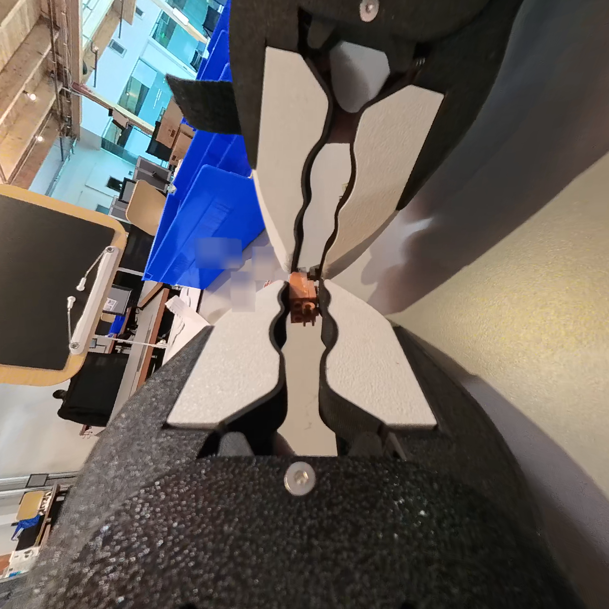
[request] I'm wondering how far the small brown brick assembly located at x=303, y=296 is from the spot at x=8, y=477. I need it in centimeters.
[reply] 815.2 cm
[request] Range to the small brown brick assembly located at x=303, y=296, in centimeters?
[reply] 12.3 cm
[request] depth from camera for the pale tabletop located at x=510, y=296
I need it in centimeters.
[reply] 11.7 cm
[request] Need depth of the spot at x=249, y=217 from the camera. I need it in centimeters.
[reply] 32.7 cm
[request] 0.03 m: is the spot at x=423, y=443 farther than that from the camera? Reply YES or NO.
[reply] YES
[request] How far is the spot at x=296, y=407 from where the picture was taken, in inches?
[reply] 8.1 in
